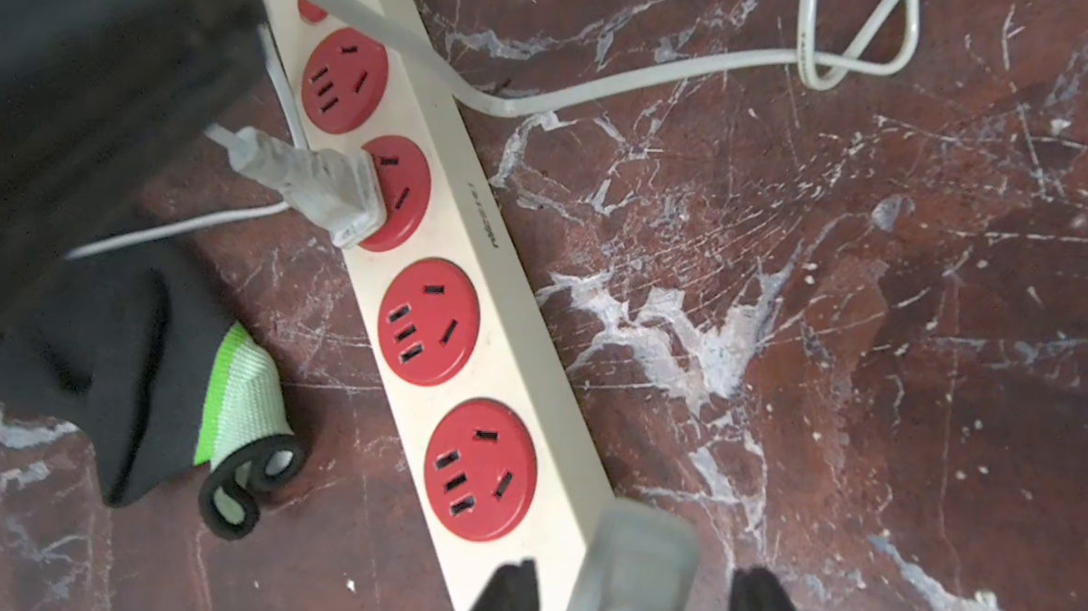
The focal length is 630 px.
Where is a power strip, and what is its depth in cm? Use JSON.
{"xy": [504, 463], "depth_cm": 17.7}
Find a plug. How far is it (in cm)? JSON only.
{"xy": [325, 180], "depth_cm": 18.7}
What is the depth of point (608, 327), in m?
0.207
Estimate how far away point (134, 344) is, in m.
0.250
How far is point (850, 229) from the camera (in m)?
0.186
